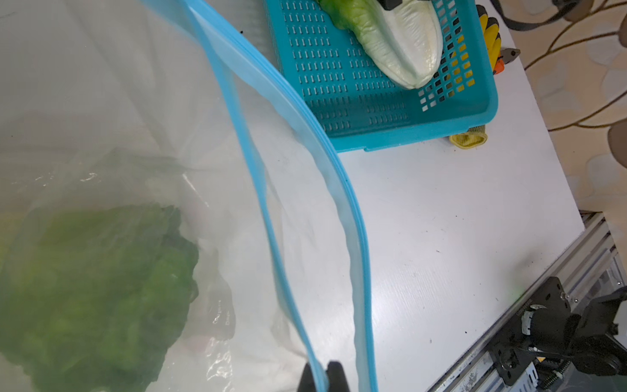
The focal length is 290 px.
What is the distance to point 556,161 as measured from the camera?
21.25 inches

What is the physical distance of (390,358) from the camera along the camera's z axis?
0.359 m

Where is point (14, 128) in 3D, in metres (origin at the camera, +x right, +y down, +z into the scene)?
(-0.265, -0.055, 0.268)

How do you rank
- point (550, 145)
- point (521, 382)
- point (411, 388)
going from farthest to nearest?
1. point (550, 145)
2. point (521, 382)
3. point (411, 388)

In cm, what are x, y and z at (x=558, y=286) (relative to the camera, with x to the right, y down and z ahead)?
(43.6, 15.2, 48.0)

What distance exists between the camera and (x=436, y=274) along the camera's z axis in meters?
0.404

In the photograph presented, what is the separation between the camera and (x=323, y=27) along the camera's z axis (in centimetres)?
39.2

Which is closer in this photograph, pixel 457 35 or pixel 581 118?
pixel 457 35

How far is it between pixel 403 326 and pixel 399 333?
0.010m

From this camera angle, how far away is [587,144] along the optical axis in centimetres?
55.8

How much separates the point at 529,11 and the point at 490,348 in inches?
23.62

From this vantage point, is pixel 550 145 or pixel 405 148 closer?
pixel 405 148

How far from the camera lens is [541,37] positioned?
0.569 metres

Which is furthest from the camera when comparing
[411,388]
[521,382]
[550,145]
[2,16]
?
[550,145]

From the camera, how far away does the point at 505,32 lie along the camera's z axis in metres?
0.542

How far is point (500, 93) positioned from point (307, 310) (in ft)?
1.602

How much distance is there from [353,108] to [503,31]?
37.6cm

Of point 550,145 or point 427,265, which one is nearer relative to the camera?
point 427,265

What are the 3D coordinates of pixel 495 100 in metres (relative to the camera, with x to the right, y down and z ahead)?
(0.227, -0.111, 0.355)

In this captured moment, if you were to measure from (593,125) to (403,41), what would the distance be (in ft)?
1.567

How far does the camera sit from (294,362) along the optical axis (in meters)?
0.303

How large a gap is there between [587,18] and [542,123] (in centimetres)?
17.3

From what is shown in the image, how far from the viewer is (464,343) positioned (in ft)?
1.321
